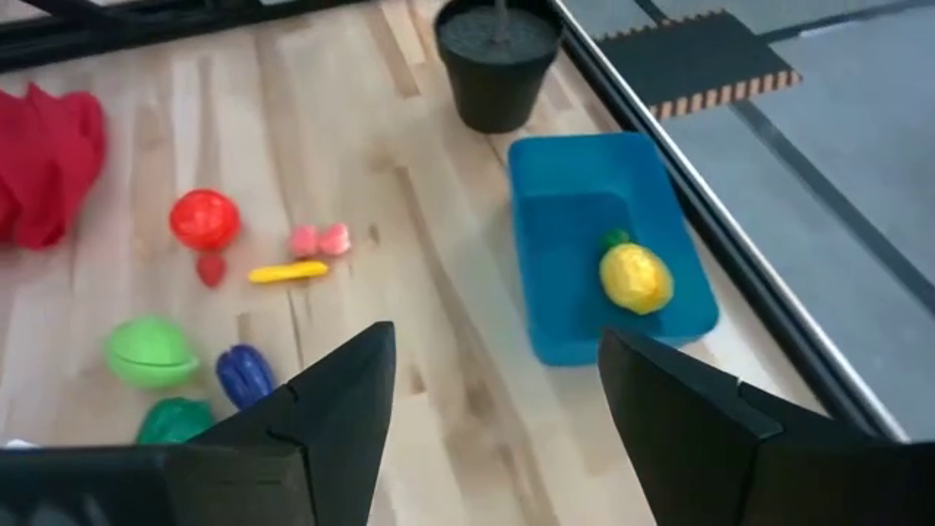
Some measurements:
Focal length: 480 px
* **Euclidean distance to the red ball at (202, 216) from fingertips (millimetres):** 371
* **the yellow toy fruit at (634, 272) left or right of hand:** right
* **the yellow toy fruit at (634, 272) approach-axis distance ahead of gripper (millimetres):** 236
